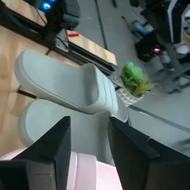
(1) find the forward offset of the pink slides near (x=83, y=163) from the fingertips along the gripper's axis
A rough figure will do.
Solution: Approx. 7 centimeters.
(2) Estimate the vertical offset, in the tool frame, from the end-effector axis to the pink slides near (x=83, y=163). A rough figure will do.
Solution: Move 10 centimeters down.
